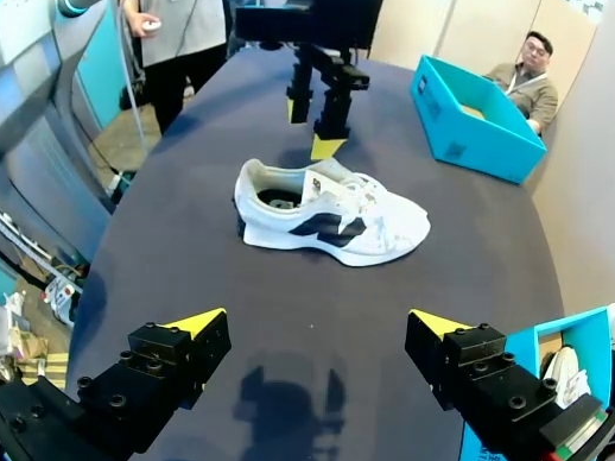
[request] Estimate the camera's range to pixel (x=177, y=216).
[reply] 387 millimeters.
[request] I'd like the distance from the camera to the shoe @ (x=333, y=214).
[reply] 307 millimeters.
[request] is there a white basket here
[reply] No.
